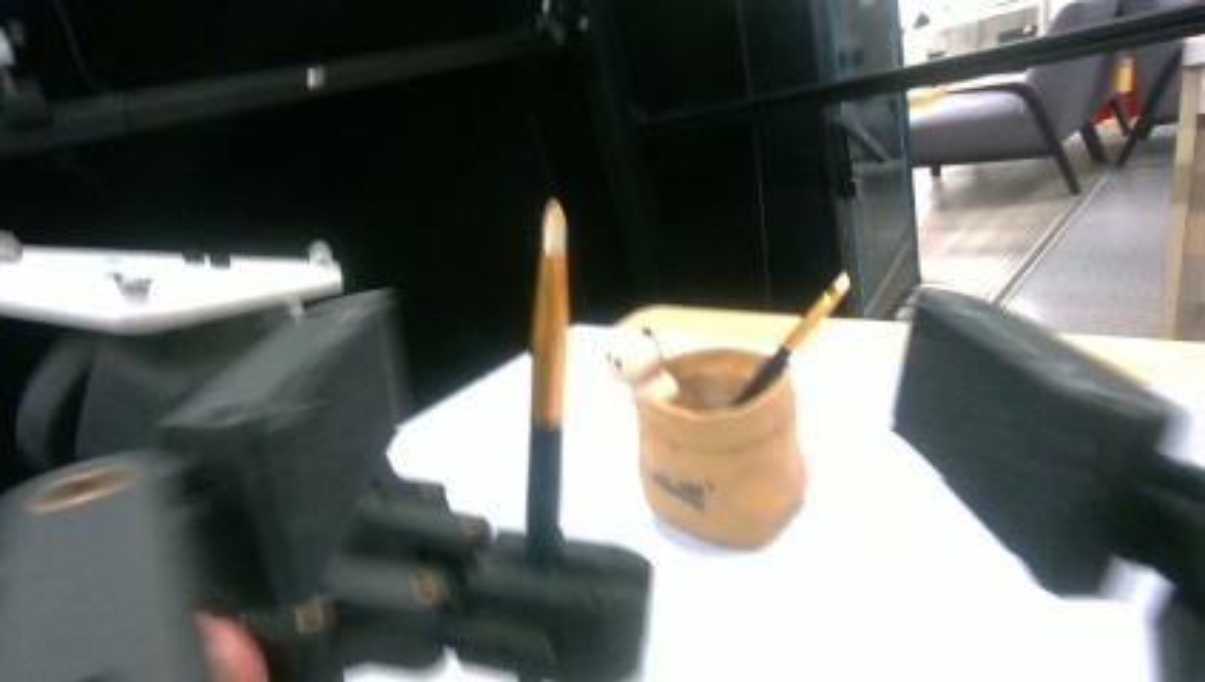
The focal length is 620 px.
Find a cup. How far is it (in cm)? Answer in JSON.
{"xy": [720, 458], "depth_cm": 27.1}
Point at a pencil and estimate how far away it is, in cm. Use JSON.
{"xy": [549, 311], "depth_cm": 12.3}
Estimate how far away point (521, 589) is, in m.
0.128
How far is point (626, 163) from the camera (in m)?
1.393
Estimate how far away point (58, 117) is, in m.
0.782
